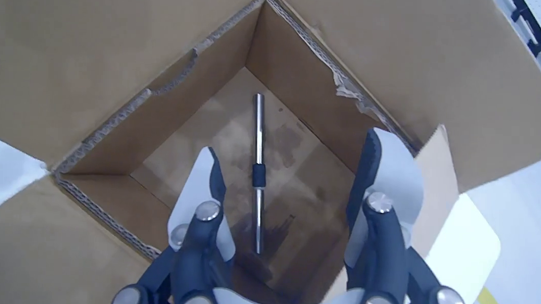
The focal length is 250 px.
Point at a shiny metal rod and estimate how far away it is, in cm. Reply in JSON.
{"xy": [258, 169], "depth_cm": 33.7}
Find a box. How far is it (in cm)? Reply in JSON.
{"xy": [133, 28], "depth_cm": 17.2}
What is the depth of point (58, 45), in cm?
14.1
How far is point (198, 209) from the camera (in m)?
0.093
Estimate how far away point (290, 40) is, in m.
0.263
